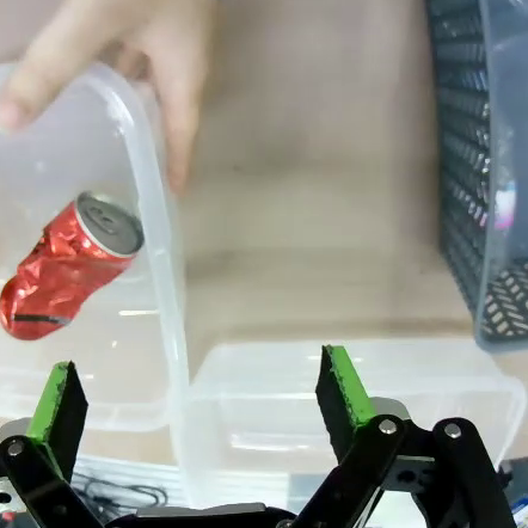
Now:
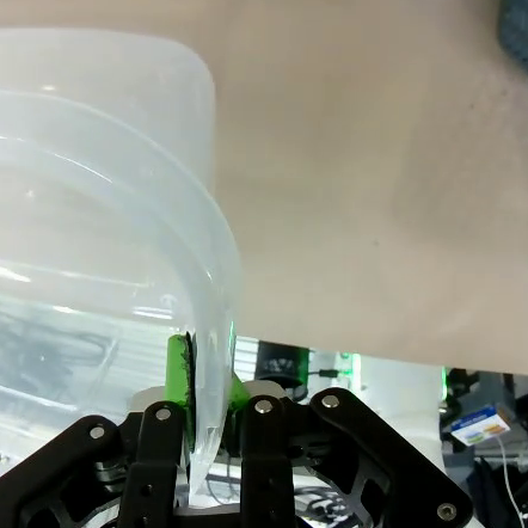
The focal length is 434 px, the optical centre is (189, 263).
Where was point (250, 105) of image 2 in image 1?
[247, 318]
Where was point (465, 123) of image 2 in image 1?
[393, 301]
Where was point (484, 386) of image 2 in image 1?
[518, 480]
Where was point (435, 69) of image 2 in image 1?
[364, 273]
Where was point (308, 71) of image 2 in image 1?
[281, 292]
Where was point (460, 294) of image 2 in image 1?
[426, 414]
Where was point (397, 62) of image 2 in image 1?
[337, 275]
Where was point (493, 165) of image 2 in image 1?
[423, 322]
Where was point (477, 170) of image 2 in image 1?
[410, 328]
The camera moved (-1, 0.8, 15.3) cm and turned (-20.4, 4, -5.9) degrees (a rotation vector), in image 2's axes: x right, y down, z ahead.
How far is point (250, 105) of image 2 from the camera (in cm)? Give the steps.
In image 1: (247, 318)
Lens distortion: too large to triangulate
Depth by eye ~ 26.0 cm
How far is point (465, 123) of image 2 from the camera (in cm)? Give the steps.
In image 1: (393, 301)
Lens distortion: too large to triangulate
Depth by eye ~ 23.0 cm
